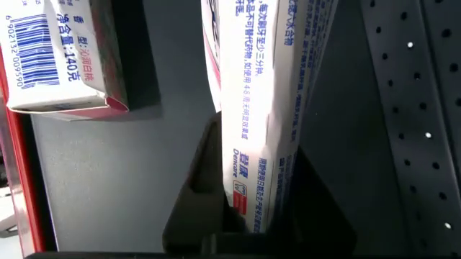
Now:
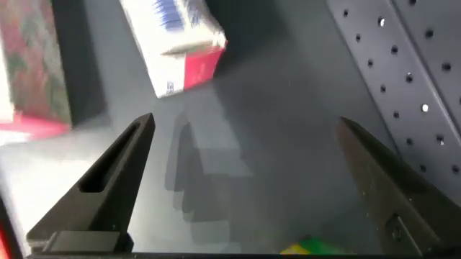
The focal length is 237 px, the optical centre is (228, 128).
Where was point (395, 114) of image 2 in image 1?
[406, 162]
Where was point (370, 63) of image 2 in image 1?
[394, 107]
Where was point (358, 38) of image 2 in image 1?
[389, 81]
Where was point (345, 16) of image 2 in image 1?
[382, 57]
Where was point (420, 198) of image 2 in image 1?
on the gripper
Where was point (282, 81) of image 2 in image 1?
[310, 107]
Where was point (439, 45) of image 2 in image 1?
out of view
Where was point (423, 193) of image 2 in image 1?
on the gripper
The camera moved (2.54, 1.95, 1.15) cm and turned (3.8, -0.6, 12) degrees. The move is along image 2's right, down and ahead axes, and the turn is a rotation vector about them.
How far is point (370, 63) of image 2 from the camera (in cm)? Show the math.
Match in image 1: (394, 107)
Lens distortion: small
With the camera's turn undone = (394, 107) rotated by (-3.8, 0.6, -12) degrees = (390, 88)
Disparity in y = 88 - 63 = 25 px
Pixels from centre = 88 - 128 = -40 px
Depth = (focal length × move down - pixels from centre × move ahead) / disparity = (237 × 1.95 - (-40) × 1.15) / 25 = (462.15 - (-46)) / 25 = 508.15 / 25 = 20.3 cm
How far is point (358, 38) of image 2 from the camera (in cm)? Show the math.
Match in image 1: (389, 81)
Lens distortion: small
With the camera's turn undone = (389, 81) rotated by (-3.8, 0.6, -12) degrees = (379, 65)
Disparity in y = 65 - 38 = 27 px
Pixels from centre = 65 - 128 = -63 px
Depth = (focal length × move down - pixels from centre × move ahead) / disparity = (237 × 1.95 - (-63) × 1.15) / 27 = (462.15 - (-72.45)) / 27 = 534.6 / 27 = 19.8 cm
